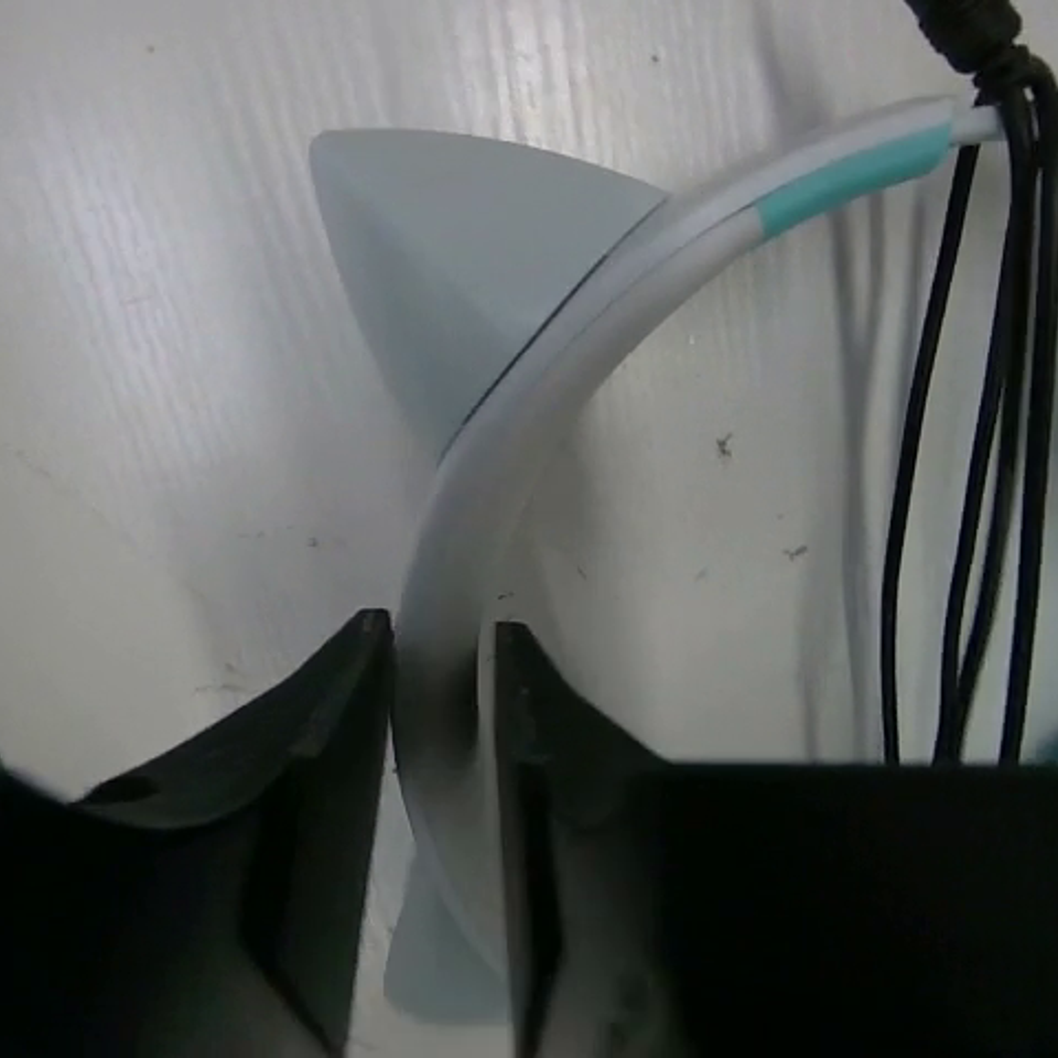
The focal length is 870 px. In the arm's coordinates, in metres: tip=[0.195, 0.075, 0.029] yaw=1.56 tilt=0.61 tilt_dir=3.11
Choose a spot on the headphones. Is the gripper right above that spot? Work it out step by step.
Headphones: at (508, 270)
Where the gripper would land: (436, 633)
Offset right in the picture ≈ 0.011 m
Offset up in the picture ≈ 0.060 m
Picture right, in the arm's axes = (cos(yaw), sin(yaw)) = (cos(1.56), sin(1.56)) = (0.011, 1.000)
Picture up, in the arm's axes = (-sin(yaw), cos(yaw)) = (-1.000, 0.011)
Move = offset right × picture right + offset up × picture up = 0.011 × (0.011, 1.000) + 0.060 × (-1.000, 0.011) = (-0.060, 0.012) m
New position = tip + move = (0.195, 0.075) + (-0.060, 0.012) = (0.135, 0.087) m
Length of the move = √((-0.060)² + 0.012²) = 0.061 m
Lined up (within 0.02 m)? 0.061 ≥ 0.02, so no
